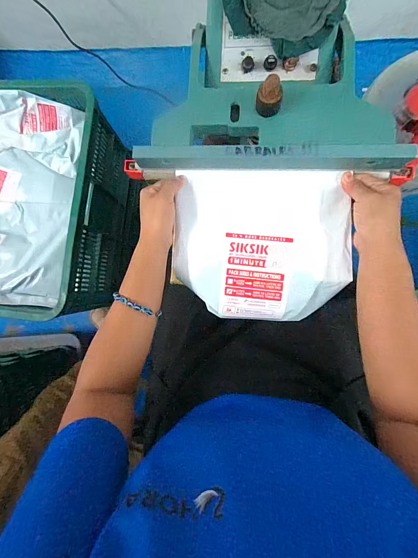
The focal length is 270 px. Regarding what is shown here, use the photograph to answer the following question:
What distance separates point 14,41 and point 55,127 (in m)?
0.921

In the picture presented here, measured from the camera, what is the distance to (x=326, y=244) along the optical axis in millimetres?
388

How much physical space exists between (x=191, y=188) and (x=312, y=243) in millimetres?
192

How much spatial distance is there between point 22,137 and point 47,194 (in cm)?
15.3

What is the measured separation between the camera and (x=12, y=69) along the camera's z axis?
0.981 m

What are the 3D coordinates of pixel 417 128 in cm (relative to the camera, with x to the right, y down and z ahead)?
(38.8, -28.2, 51.1)

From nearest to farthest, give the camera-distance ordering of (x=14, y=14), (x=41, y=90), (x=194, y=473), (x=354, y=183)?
(x=194, y=473) → (x=354, y=183) → (x=41, y=90) → (x=14, y=14)

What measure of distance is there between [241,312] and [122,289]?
17.4 cm

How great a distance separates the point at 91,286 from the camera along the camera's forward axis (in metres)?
0.651

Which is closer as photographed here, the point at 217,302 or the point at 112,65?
the point at 217,302

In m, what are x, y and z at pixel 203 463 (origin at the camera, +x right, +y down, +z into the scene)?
(-0.005, 0.154, 0.245)

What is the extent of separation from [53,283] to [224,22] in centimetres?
57.5

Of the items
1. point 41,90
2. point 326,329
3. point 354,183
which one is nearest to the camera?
point 354,183

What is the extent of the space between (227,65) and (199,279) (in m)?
0.311

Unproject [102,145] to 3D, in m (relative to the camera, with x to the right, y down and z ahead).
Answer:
(-0.260, -0.326, 0.625)

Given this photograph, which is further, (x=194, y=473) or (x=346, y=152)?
(x=346, y=152)

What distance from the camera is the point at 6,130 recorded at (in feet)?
1.984

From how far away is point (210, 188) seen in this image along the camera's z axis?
1.309 feet

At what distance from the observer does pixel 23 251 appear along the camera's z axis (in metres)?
0.599

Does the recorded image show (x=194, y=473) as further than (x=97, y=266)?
No

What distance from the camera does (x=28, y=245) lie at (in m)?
0.605

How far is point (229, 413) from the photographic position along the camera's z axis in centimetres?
31.1

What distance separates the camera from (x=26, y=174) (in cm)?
63.3
